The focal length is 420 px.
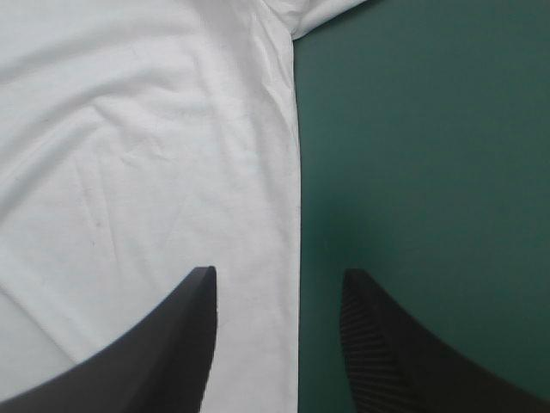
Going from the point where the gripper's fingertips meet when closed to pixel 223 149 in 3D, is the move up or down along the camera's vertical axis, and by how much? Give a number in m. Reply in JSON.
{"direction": "up", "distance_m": 0.059}

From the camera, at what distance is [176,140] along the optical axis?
0.309 meters

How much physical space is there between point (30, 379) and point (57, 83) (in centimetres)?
22.1

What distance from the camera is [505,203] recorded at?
0.913 ft

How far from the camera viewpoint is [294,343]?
29.2 cm

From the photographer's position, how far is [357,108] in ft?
0.968

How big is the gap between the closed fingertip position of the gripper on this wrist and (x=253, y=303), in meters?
0.177

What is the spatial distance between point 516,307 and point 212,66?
10.28 inches

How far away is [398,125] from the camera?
291 mm

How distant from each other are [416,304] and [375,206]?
0.069 metres

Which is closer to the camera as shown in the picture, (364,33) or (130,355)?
(130,355)

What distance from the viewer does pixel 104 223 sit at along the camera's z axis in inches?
12.24

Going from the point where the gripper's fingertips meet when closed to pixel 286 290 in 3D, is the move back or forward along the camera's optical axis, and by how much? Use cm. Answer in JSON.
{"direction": "forward", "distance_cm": 16.8}

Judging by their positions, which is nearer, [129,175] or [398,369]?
[398,369]

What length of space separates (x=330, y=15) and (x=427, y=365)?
27.1 centimetres

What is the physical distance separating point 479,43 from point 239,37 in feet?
0.535

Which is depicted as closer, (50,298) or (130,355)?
(130,355)

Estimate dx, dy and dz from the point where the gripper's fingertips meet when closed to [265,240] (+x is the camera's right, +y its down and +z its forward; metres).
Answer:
(-0.007, 0.005, 0.169)

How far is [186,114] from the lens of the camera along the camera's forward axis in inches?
12.20

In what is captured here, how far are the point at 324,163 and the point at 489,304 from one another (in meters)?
0.140

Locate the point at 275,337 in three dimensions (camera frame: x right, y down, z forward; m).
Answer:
(0.001, 0.104, 0.293)

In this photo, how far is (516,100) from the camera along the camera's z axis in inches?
11.02

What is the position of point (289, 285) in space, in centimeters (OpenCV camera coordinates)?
(1.1, 6.7, 29.0)

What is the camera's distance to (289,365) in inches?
11.50

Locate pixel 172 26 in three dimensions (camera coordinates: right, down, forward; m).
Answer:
(-0.075, -0.118, 0.315)
